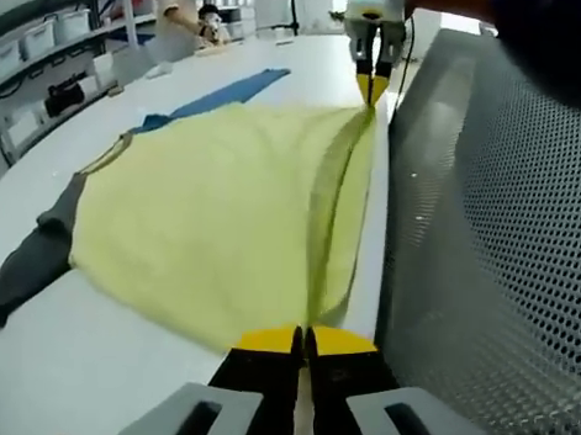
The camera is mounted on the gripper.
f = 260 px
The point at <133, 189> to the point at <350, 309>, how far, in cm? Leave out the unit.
24.3

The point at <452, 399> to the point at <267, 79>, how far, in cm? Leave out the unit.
59.9

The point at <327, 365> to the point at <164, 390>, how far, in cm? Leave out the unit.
9.6

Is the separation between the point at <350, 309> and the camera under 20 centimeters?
Yep

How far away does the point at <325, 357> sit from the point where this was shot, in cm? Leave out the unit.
8.3

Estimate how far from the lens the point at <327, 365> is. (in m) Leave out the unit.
0.078

